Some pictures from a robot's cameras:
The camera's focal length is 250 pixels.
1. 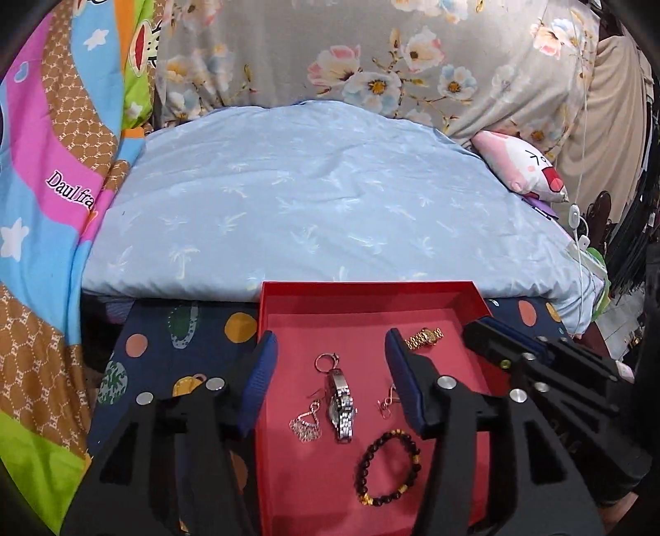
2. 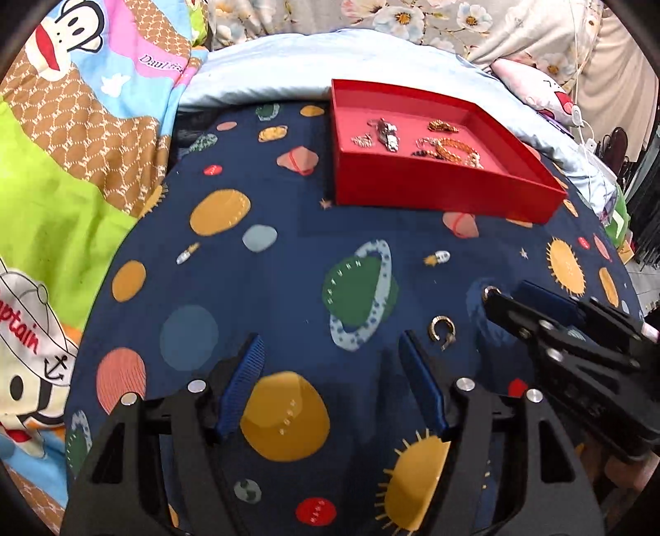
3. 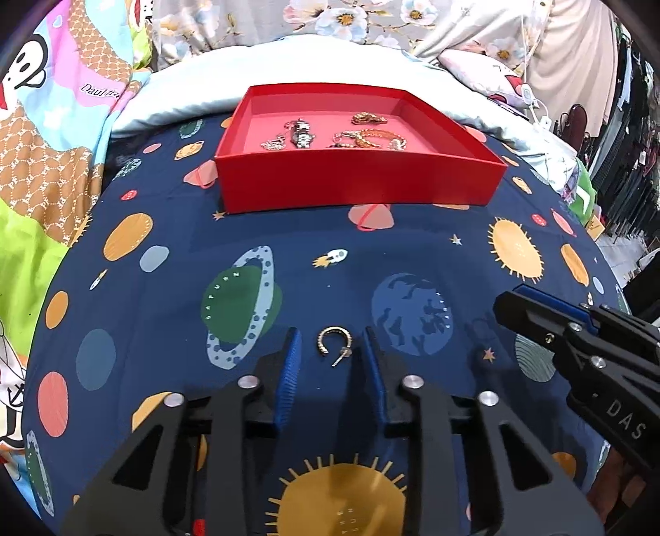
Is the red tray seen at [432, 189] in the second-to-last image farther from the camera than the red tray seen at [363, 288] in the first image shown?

Nope.

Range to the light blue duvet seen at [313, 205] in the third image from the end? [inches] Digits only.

14

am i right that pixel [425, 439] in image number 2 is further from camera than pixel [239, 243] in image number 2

Nope.

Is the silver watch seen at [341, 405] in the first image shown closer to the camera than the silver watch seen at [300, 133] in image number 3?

Yep.

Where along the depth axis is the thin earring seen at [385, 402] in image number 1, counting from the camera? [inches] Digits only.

8

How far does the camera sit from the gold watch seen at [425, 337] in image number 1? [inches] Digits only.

10

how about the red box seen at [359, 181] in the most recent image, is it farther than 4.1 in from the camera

Yep.

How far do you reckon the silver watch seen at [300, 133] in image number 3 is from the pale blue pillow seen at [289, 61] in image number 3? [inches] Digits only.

18

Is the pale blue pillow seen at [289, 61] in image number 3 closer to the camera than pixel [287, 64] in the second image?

Nope.

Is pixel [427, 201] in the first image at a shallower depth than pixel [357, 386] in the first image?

Nope.

